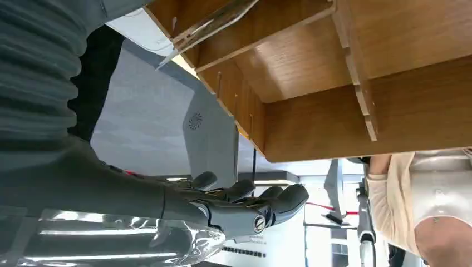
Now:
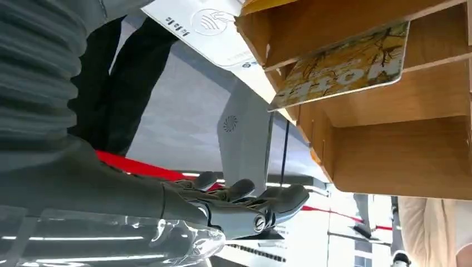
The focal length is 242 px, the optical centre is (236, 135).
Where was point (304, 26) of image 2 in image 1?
out of view
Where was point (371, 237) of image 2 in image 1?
[342, 223]
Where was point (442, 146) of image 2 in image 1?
[351, 110]
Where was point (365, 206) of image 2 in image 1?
[336, 194]
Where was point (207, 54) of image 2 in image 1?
[134, 37]
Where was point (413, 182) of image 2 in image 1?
[330, 145]
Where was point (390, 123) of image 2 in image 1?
[310, 94]
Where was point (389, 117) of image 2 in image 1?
[308, 88]
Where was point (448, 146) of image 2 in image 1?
[356, 109]
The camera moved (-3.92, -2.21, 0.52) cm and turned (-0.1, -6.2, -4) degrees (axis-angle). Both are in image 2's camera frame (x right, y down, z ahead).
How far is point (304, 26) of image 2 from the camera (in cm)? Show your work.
Same point in image 1: out of view, so can't triangulate
Estimated depth ≈ 14.3 cm
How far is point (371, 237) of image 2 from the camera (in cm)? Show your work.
Same point in image 1: (342, 223)
Lens distortion: small
Without the rotation = (342, 223) rotated by (0.1, 6.2, 4) degrees = (368, 236)
Shift in x = 368 − 371 = -3 px, too small to triangulate
Estimated depth ≈ 301.7 cm
